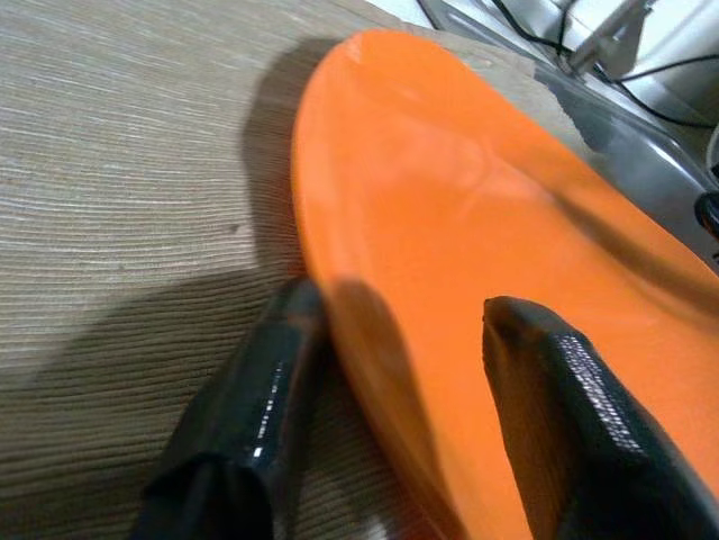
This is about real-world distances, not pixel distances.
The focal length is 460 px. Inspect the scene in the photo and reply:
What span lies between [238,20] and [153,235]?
105 millimetres

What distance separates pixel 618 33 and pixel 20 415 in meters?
0.562

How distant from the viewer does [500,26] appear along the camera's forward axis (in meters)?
0.427

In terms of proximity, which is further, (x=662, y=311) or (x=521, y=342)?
(x=662, y=311)

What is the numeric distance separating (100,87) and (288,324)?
0.082 m

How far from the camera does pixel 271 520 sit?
0.060 m

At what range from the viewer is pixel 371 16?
0.234 m

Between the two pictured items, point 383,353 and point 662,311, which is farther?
point 662,311

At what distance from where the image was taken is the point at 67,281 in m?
0.082

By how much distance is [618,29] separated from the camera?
457mm

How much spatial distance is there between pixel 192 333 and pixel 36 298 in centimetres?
2.7

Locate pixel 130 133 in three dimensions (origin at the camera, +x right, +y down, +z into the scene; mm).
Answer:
(-56, -34, 108)

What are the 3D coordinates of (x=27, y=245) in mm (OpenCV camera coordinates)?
(-61, -5, 82)

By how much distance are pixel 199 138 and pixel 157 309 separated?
0.172 feet

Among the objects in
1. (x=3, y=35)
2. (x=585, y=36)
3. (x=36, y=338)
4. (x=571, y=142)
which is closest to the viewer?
(x=36, y=338)

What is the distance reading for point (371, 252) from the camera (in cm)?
12.9

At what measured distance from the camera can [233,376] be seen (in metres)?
0.066

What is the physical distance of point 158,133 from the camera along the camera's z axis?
11.3 cm

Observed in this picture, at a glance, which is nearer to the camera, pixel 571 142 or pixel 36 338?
pixel 36 338

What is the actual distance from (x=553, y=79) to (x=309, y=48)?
356 mm

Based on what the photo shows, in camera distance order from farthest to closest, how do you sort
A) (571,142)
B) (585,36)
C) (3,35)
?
(585,36)
(571,142)
(3,35)

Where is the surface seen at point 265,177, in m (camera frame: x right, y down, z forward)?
(-0.027, -0.027, 0.125)

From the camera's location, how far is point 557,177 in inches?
9.36
